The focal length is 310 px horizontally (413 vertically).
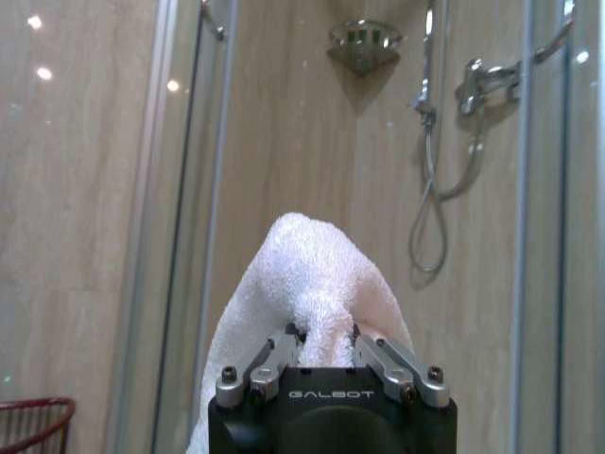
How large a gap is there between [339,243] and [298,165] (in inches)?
39.96

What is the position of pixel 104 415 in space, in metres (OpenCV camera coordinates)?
(-0.526, 0.363, 0.791)

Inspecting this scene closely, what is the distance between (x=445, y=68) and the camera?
111.7cm

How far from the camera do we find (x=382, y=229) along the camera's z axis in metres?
1.23

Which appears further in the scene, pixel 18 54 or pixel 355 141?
pixel 355 141

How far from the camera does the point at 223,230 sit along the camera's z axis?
1008 mm

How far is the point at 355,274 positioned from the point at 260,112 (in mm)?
986

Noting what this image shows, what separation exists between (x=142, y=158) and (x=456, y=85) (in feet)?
3.37

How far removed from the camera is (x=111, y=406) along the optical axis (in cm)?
78.3

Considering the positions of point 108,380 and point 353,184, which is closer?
point 108,380

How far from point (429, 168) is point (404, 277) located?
1.001 feet

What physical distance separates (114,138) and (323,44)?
2.800 feet

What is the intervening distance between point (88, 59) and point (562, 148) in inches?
41.63

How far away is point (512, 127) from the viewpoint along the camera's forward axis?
3.022ft

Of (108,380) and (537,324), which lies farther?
(108,380)

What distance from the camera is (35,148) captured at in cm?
73.7

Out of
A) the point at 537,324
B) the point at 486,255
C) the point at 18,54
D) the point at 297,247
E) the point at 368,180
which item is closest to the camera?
the point at 297,247

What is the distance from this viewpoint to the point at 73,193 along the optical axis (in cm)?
77.8

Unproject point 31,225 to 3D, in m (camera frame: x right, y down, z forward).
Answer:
(-0.658, -0.006, 0.730)

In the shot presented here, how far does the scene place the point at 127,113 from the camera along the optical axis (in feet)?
2.80

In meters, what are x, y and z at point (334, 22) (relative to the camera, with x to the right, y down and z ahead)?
(0.116, -0.673, 1.340)

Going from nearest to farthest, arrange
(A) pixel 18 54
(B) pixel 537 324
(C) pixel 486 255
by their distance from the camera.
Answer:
(B) pixel 537 324, (A) pixel 18 54, (C) pixel 486 255

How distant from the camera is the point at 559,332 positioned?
0.48 m
